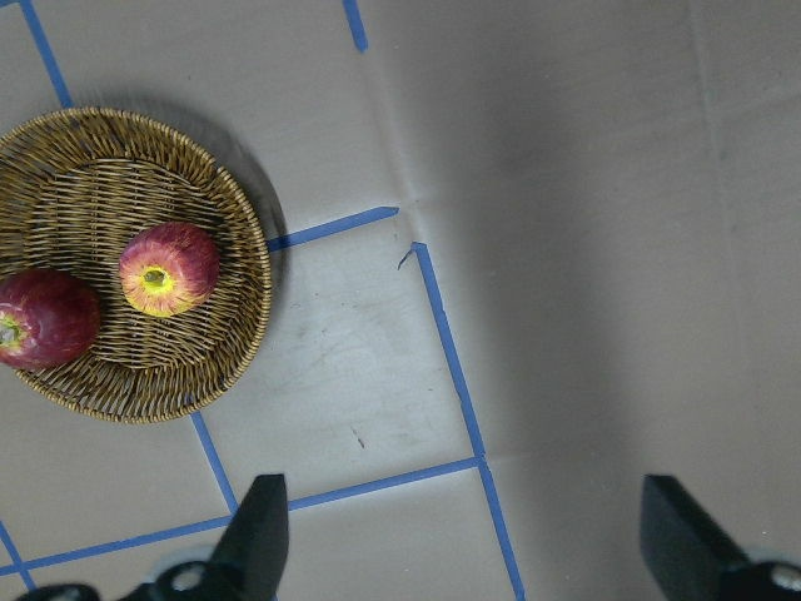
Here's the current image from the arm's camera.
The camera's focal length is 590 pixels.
Would the streaked apple at 170,259 make it through a 0.1 meters-wide passage? (Y/N) Y
Guess how far the streaked apple at 170,259 is from the lens. Answer in metres. 0.410 meters, roughly.
How far apart are the basket at 90,175 and the streaked apple at 170,259 in real space, point to point in metres? That's roughly 0.123 meters.
Camera-to-basket range in metres? Around 0.463 meters.
